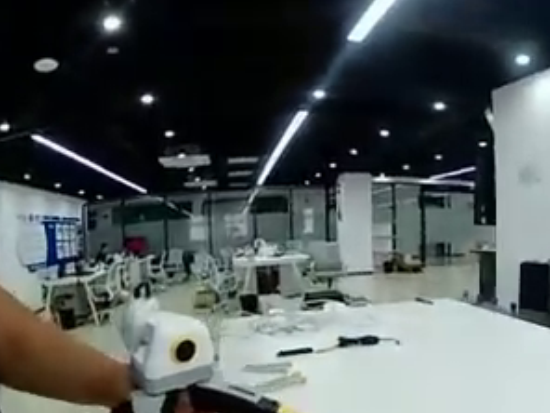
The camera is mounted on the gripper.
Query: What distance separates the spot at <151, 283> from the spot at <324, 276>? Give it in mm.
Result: 3320 millimeters
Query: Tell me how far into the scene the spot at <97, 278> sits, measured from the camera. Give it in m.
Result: 5.810 meters
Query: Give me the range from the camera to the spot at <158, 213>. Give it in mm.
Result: 6927 millimeters
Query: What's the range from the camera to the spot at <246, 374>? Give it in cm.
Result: 102.6 centimeters
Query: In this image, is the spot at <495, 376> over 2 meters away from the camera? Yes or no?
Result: no
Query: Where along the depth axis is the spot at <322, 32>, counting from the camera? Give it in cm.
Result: 303.2 centimeters
